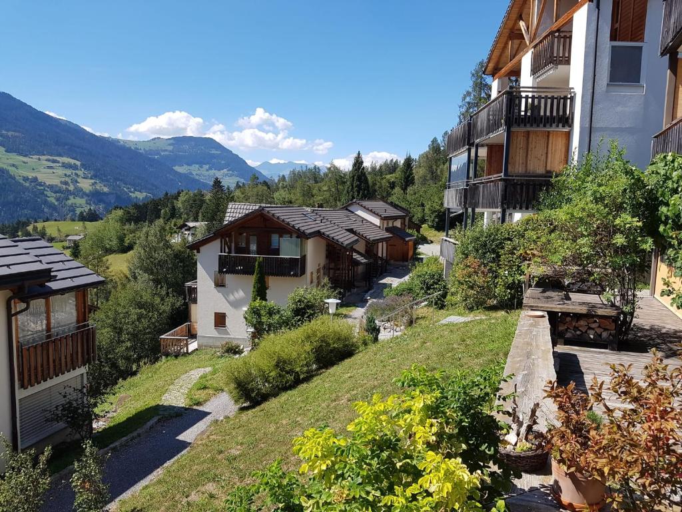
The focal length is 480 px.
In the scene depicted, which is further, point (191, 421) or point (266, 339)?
point (266, 339)

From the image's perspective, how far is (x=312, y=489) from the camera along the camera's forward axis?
10.9 ft

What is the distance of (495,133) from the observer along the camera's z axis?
1738cm

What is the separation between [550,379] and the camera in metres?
5.73

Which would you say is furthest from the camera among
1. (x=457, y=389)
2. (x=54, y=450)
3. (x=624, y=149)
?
(x=54, y=450)

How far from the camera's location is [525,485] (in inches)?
172

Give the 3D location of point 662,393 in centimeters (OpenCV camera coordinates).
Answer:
(217, 93, 325)

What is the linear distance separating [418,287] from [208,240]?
11.6m

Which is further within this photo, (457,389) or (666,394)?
(457,389)

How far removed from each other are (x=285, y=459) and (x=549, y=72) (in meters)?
16.1

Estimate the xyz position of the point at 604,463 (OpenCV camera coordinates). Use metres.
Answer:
(1.76, 1.38, 3.20)

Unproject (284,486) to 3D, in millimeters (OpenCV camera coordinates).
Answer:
(-411, 1660, 3467)

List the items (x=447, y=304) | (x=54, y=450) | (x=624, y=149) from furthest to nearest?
(x=447, y=304)
(x=54, y=450)
(x=624, y=149)

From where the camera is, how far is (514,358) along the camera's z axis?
21.7 ft

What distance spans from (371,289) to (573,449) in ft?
91.3

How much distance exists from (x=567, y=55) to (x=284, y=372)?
47.2 feet

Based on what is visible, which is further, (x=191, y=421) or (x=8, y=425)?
(x=191, y=421)

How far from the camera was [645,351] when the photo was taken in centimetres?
905

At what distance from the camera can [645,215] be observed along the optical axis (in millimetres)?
8508

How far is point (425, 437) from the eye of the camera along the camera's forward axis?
3361mm

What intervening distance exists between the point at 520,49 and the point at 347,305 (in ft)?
51.7

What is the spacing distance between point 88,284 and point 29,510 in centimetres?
599

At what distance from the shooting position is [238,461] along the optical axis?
29.6 ft
